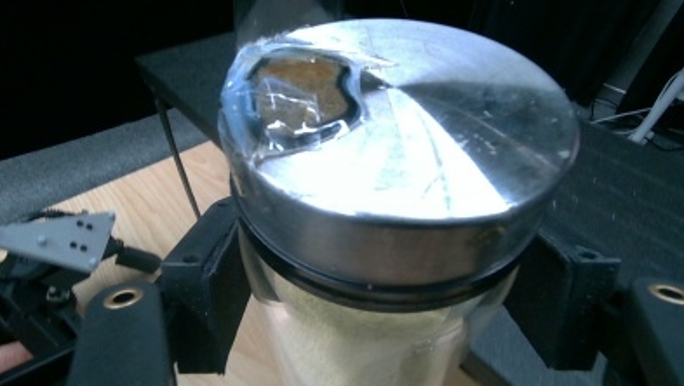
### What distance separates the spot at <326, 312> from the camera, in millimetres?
The camera is 66 millimetres from the spot at <326, 312>.

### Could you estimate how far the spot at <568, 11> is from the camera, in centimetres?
It's 180.9 centimetres away.

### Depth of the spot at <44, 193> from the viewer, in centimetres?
122.4 centimetres, roughly.

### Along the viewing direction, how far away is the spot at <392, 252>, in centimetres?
I'd say 5.6 centimetres.

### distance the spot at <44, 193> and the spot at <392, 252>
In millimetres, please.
I'd say 1534 millimetres.

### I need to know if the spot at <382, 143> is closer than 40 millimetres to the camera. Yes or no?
No.

